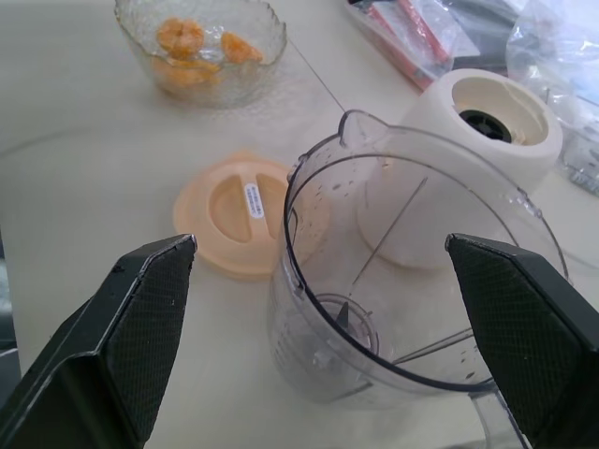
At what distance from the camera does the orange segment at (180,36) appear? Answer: ~41.2 centimeters.
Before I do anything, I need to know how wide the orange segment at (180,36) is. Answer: ~4.9 centimeters.
